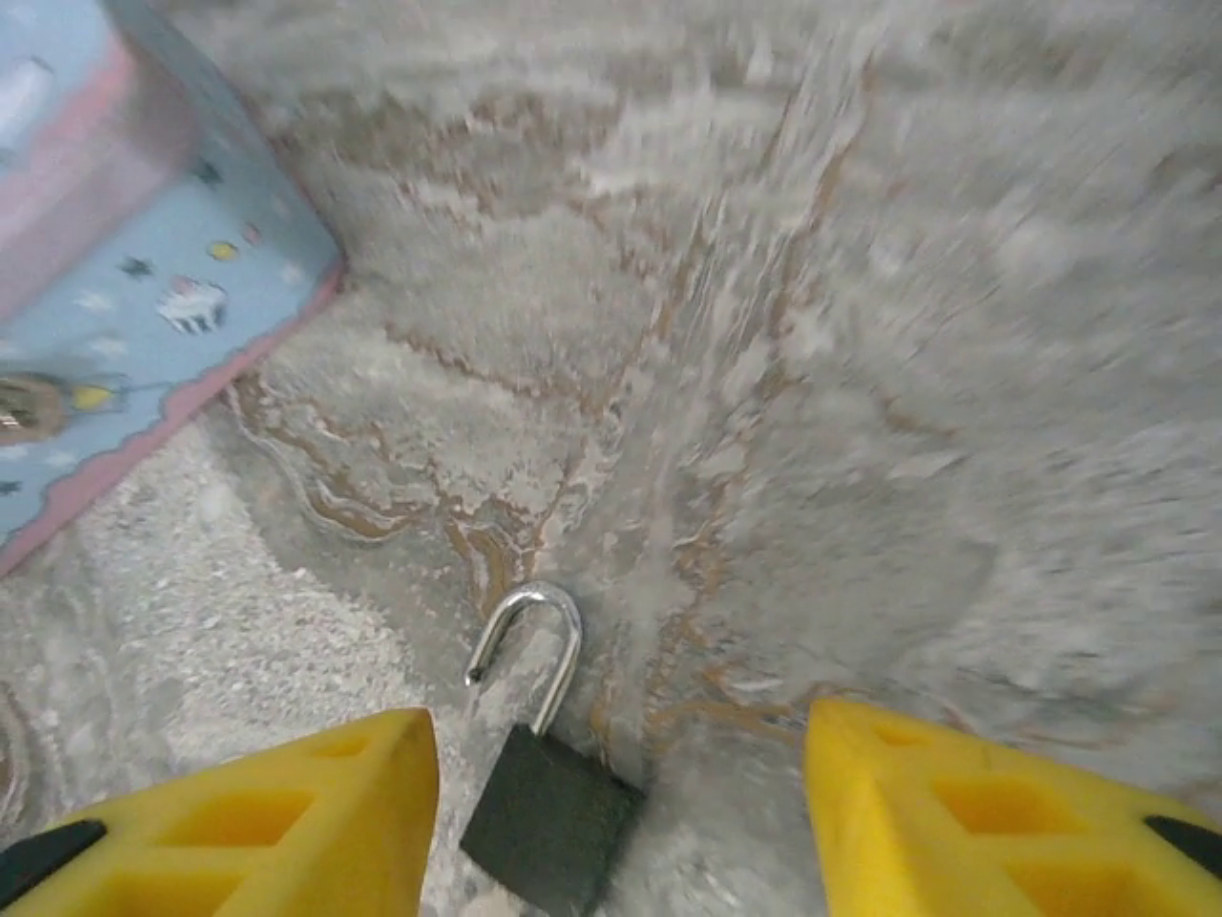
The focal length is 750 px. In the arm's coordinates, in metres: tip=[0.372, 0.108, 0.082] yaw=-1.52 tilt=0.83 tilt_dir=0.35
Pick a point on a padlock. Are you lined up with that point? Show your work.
Padlock: pixel (554, 816)
Spot straight below the gripper: (723, 733)
Gap right in the picture ≈ -0.034 m
Gap up in the picture ≈ -0.015 m
Picture right, in the arm's axes = (cos(yaw), sin(yaw)) = (cos(-1.52), sin(-1.52)) = (0.051, -0.999)
Picture up, in the arm's axes = (-sin(yaw), cos(yaw)) = (0.999, 0.051)
Move = gap right · picture right + gap up · picture up = -0.034 · (0.051, -0.999) + (-0.015) · (0.999, 0.051) = (-0.017, 0.033) m
Target = tip + move = (0.372, 0.108) + (-0.017, 0.033) = (0.355, 0.141) m
Distance to move = √((-0.017)² + 0.033²) = 0.037 m
Lined up (within 0.02 m)? 0.037 ≥ 0.02, so no
